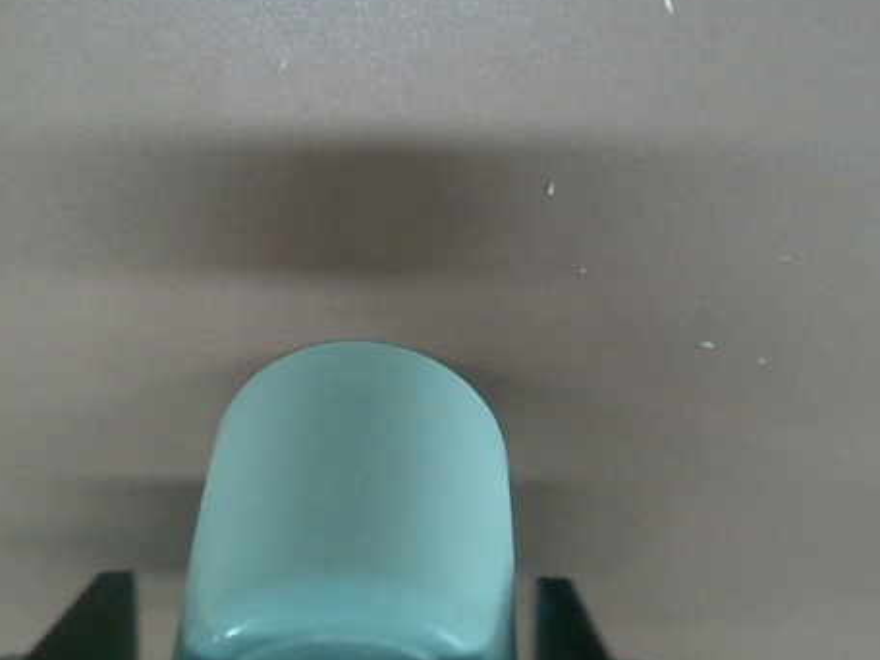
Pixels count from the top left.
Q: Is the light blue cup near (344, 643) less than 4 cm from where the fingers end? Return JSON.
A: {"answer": false}
